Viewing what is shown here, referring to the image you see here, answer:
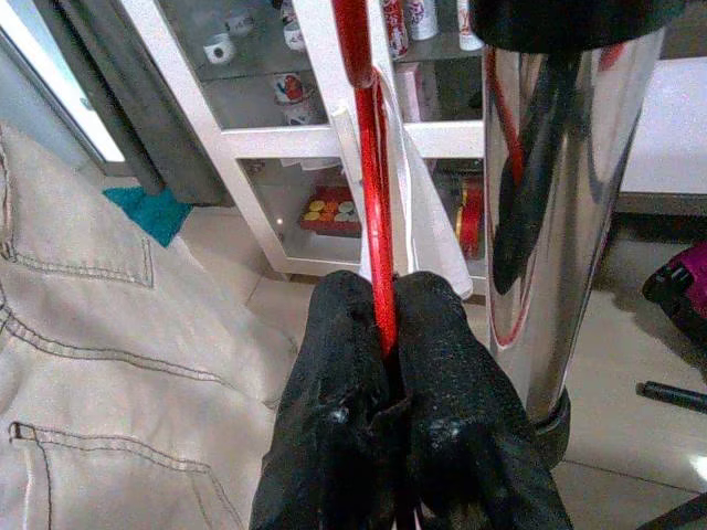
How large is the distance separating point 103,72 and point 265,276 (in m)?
0.614

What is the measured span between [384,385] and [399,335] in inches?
0.42

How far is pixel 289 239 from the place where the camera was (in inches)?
40.97

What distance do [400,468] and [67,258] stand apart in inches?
9.77

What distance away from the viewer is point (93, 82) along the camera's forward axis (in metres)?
1.058

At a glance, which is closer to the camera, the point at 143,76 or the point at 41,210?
the point at 41,210

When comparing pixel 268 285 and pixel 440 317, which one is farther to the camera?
pixel 268 285

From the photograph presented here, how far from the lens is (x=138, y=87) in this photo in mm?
1034

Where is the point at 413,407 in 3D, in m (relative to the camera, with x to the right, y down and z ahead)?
(0.008, 0.020, 0.061)

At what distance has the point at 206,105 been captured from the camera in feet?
2.560

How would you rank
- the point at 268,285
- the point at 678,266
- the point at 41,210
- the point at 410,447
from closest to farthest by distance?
the point at 410,447 → the point at 41,210 → the point at 678,266 → the point at 268,285

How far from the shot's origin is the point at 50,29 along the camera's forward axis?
3.237 feet

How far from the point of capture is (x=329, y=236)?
1057mm

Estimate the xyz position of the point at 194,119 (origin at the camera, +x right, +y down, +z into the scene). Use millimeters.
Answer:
(-297, -257, 810)

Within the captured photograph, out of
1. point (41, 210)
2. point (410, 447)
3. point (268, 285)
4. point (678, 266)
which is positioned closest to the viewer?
point (410, 447)

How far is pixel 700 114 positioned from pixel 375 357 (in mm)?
671

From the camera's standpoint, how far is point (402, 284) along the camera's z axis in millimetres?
86

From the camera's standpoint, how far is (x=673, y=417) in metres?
0.755

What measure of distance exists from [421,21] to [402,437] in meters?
0.684

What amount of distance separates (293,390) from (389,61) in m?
0.633

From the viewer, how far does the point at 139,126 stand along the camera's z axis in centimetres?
112.4

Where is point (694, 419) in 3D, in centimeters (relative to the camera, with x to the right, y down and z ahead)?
(57.2, 27.0, 74.7)

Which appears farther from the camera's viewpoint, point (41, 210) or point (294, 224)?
point (294, 224)
